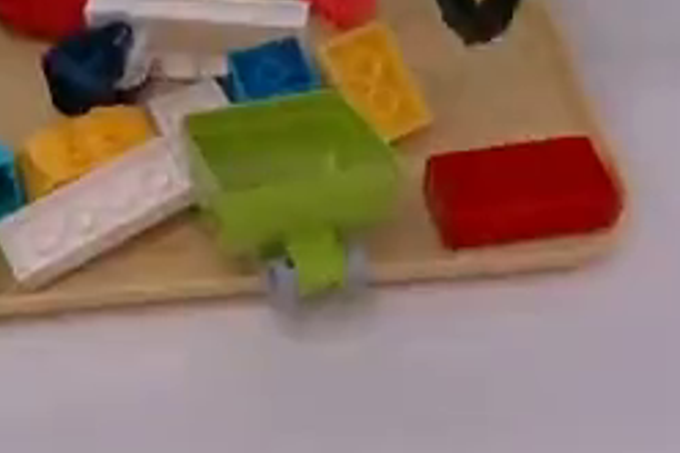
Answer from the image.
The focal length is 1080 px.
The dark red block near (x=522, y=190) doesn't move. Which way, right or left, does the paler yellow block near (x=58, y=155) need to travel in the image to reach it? right
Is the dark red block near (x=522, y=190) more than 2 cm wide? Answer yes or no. yes
